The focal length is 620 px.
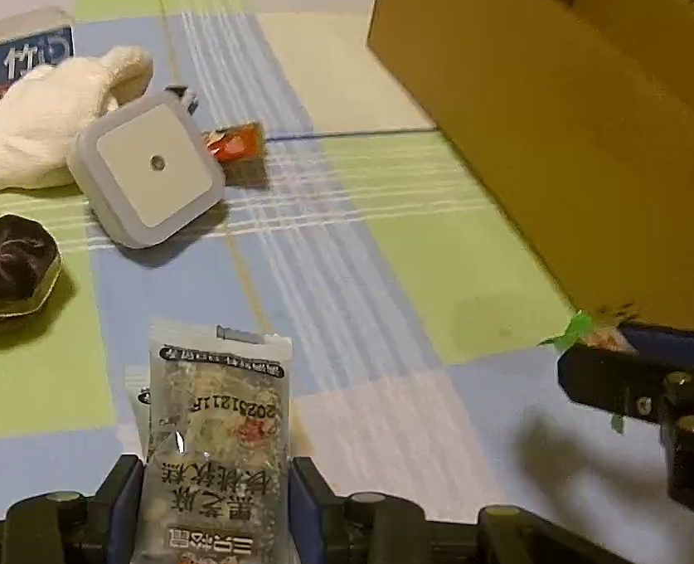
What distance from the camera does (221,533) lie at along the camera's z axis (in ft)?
0.446

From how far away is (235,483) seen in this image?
14.2 cm

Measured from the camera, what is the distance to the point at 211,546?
13.4 centimetres

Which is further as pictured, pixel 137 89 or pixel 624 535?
pixel 137 89

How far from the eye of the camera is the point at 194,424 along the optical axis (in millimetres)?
147

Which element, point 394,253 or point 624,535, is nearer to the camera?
point 624,535

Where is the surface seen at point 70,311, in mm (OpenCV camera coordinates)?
(-122, 12, 257)

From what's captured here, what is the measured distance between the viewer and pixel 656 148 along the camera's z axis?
258mm

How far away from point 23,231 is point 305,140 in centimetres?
19.0

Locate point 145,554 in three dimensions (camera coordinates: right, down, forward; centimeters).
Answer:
(-4.5, 6.3, 12.8)

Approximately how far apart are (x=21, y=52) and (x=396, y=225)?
0.242m

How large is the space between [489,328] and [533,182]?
0.302 ft

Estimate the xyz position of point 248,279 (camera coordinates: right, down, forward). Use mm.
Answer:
(-47, -2, 295)

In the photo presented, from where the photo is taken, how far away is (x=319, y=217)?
335mm

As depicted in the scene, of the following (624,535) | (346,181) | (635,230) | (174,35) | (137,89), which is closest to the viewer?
(624,535)

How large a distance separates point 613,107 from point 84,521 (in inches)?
11.07

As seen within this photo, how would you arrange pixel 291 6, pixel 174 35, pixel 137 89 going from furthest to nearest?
pixel 291 6, pixel 174 35, pixel 137 89

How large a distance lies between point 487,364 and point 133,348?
0.164m

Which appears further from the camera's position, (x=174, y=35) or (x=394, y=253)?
(x=174, y=35)

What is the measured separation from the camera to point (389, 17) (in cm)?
43.7

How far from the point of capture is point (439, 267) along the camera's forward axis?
13.05 inches

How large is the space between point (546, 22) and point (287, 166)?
0.171 meters

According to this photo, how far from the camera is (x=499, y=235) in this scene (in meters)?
0.363
